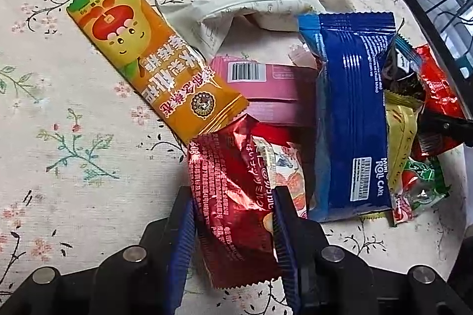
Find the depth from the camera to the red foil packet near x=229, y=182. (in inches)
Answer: Estimated at 4 inches.
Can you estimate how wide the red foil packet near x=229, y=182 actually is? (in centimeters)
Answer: Just about 3 centimeters.
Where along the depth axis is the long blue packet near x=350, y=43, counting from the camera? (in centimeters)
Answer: Close to 16 centimeters.
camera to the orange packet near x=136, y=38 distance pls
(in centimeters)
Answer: 17 centimeters from the camera.
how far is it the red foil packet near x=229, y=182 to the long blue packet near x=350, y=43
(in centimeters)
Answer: I'd say 11 centimeters.
